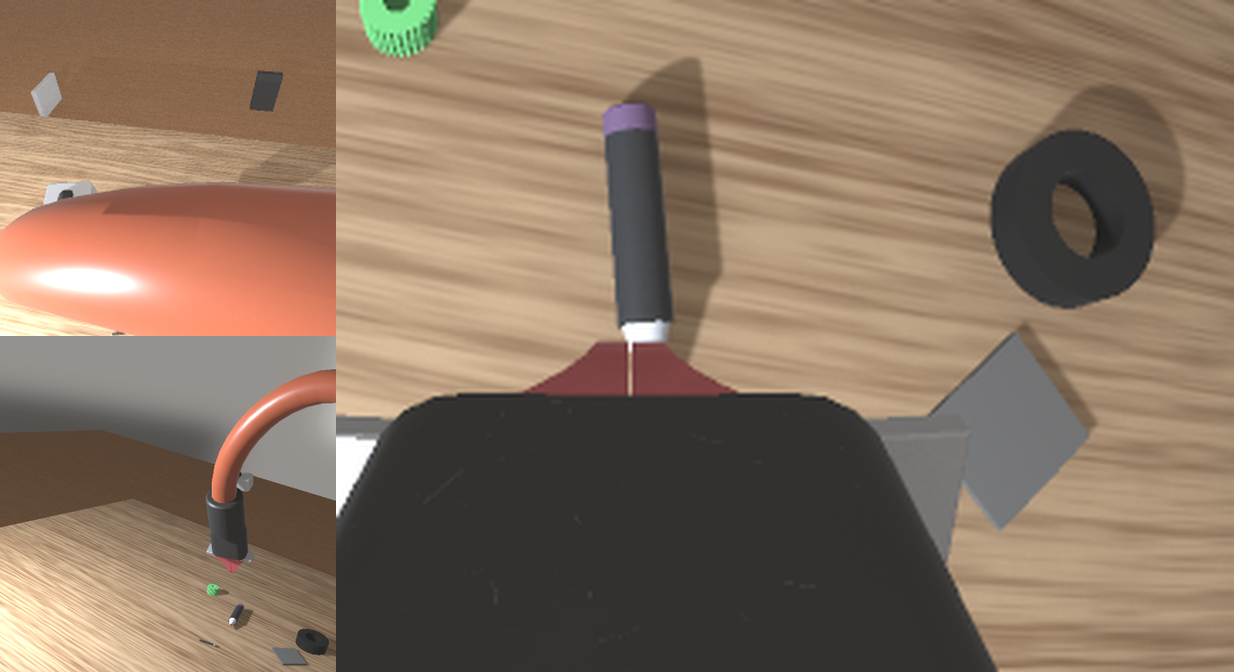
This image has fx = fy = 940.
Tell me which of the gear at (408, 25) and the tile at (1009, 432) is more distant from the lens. The tile is deeper.
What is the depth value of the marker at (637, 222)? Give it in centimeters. 27.6 cm from the camera.
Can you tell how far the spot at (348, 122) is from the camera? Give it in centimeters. I'd say 27.0 cm.
